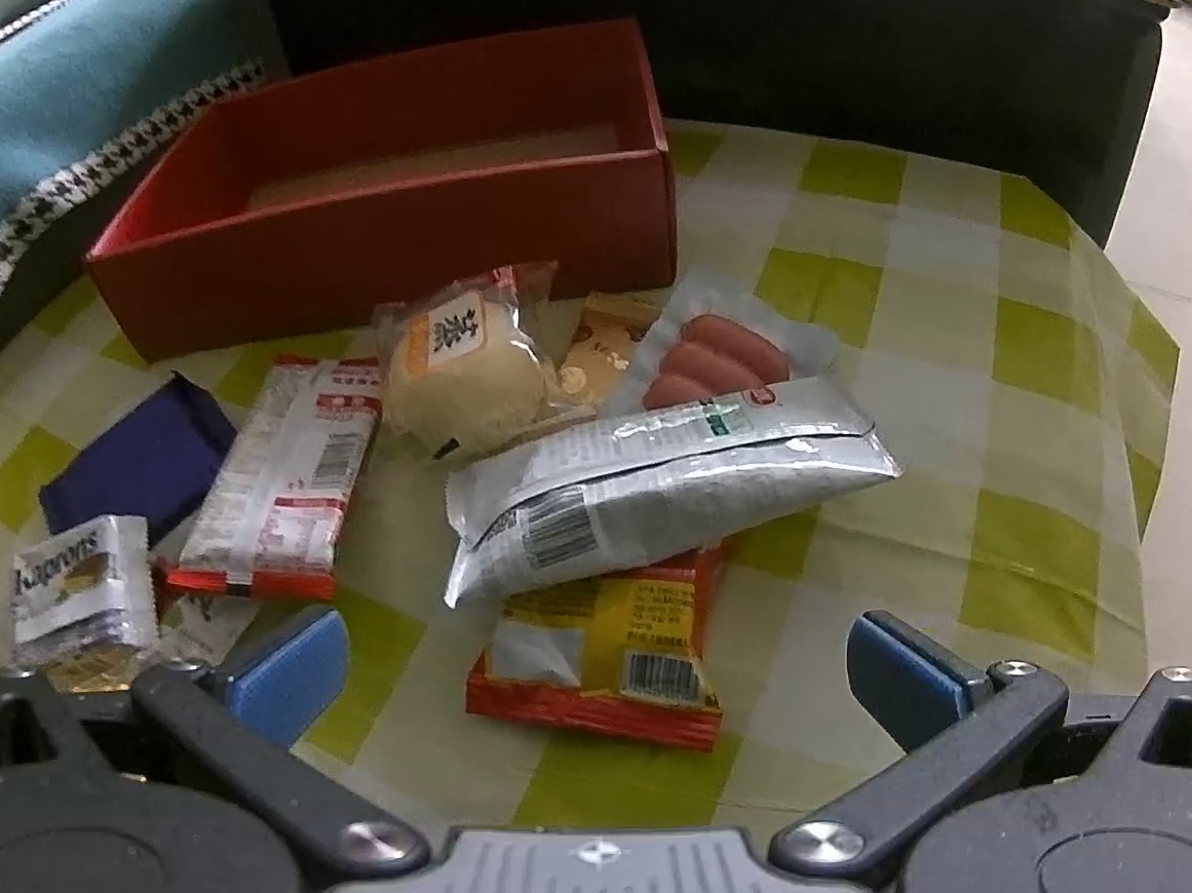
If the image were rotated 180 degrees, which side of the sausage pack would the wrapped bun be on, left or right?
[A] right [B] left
A
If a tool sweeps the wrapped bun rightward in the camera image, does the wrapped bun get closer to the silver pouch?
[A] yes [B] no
A
